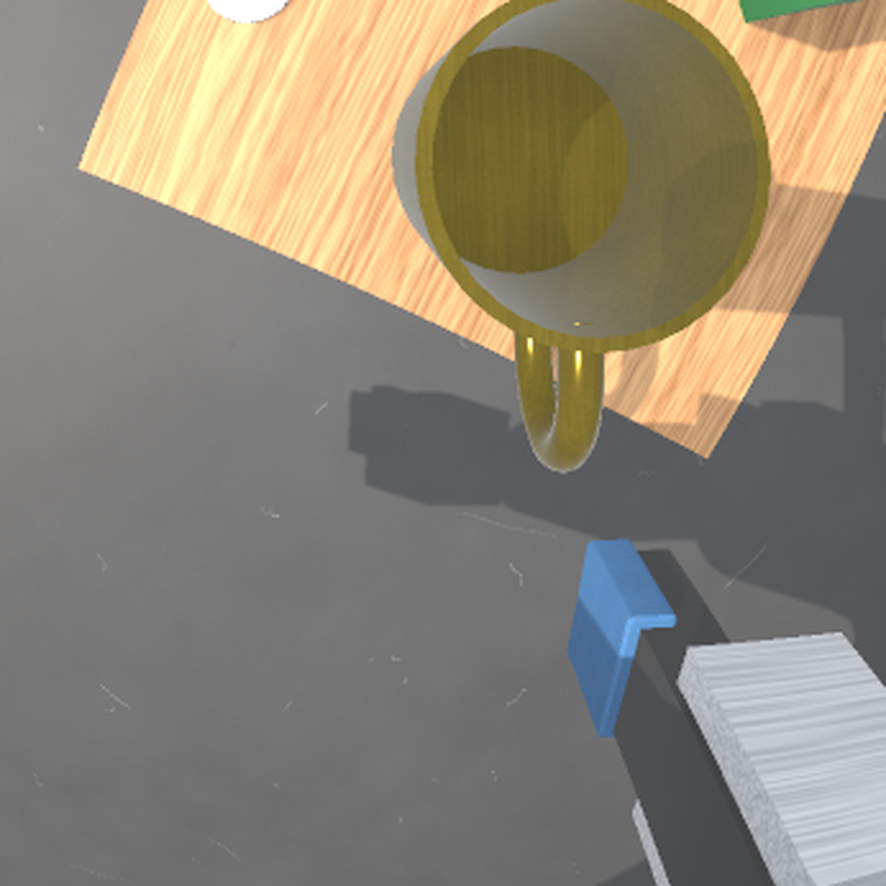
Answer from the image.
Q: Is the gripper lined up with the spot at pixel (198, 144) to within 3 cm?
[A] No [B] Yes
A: [A]
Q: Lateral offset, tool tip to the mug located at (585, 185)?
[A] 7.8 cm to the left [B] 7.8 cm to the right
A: [B]
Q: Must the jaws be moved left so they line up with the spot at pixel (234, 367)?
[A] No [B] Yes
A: [B]
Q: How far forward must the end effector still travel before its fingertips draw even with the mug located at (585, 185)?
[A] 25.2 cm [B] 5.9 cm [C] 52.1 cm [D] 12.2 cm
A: [D]
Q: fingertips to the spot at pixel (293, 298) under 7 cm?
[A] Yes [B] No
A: [B]
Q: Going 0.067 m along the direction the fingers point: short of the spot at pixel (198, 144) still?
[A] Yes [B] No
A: [A]
